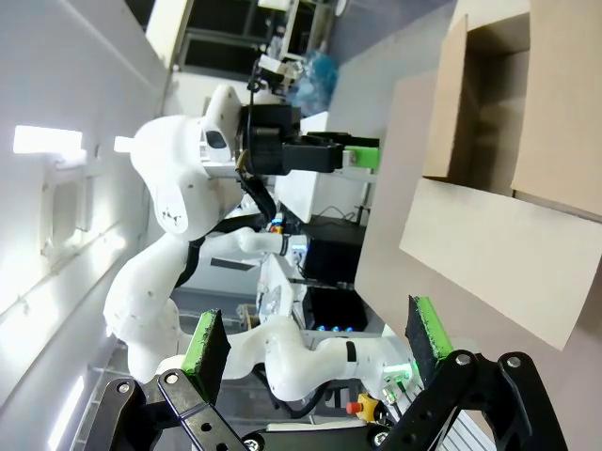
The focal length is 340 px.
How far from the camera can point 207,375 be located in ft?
0.38

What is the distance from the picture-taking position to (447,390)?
84 millimetres

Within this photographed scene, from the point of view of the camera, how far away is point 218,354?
0.13 metres

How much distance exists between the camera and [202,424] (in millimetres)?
80

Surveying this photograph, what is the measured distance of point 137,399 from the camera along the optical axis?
91 mm

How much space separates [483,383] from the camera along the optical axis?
92 mm

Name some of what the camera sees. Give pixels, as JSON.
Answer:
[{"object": "box", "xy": [498, 236]}]
